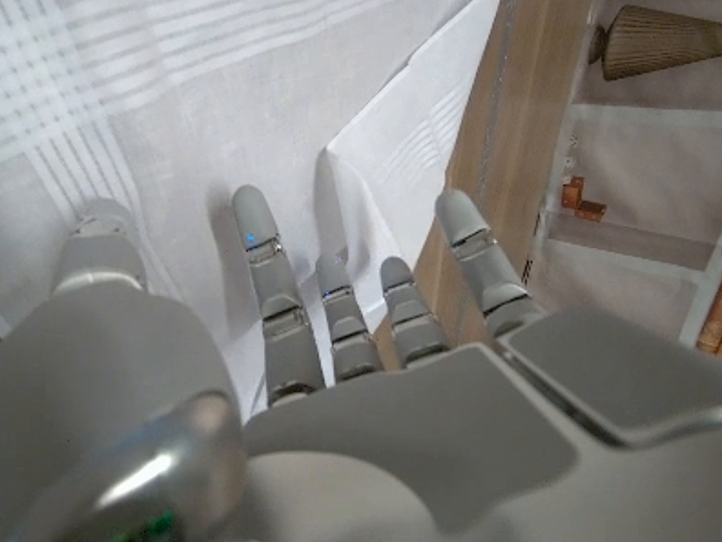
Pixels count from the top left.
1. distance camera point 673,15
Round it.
I'd say 22 inches.
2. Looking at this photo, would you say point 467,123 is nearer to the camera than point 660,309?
Yep.
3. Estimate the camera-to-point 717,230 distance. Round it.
25 inches or so.
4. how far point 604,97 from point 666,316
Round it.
~12 inches
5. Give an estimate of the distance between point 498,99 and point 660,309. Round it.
It's about 18 inches.
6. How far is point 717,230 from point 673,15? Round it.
Approximately 10 inches.
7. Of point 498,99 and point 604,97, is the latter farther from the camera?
Yep.
